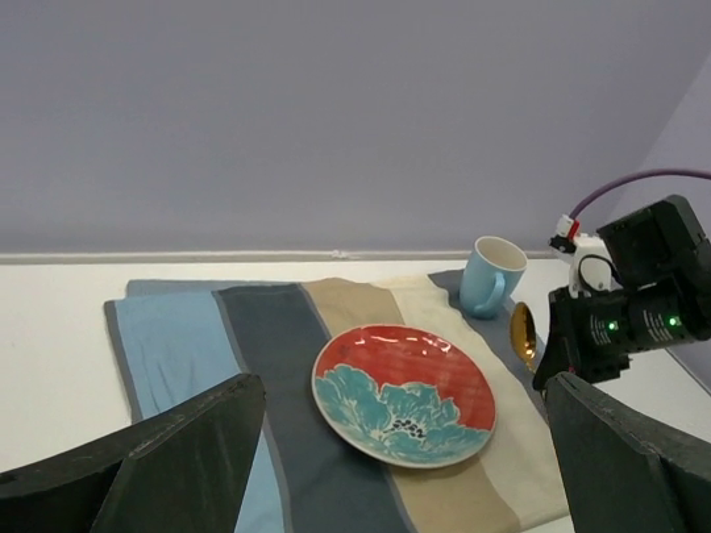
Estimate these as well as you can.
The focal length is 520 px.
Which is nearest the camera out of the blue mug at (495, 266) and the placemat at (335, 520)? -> The placemat.
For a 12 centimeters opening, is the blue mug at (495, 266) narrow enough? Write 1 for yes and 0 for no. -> 1
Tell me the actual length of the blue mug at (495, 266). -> 12.4 centimeters.
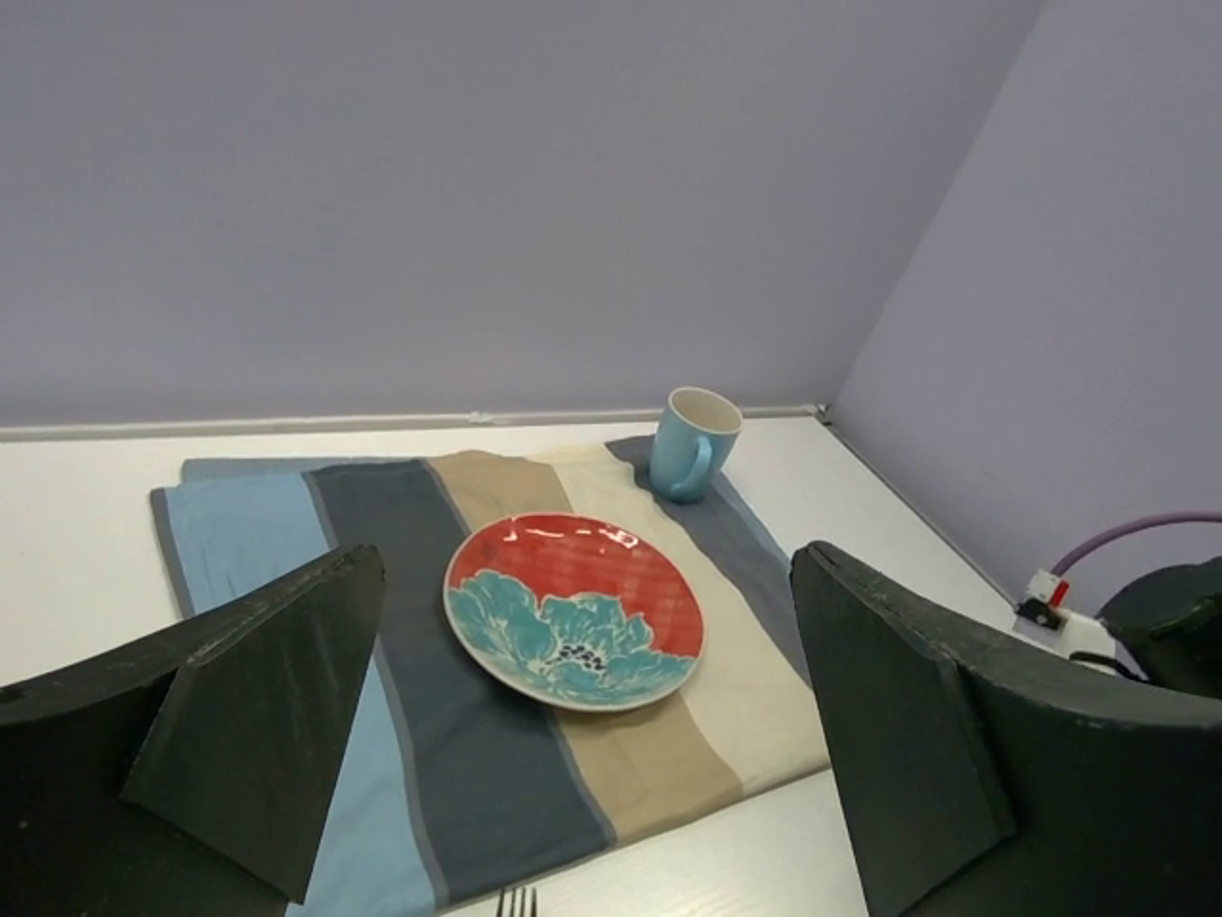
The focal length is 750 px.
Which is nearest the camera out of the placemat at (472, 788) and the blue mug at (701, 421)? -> The placemat.
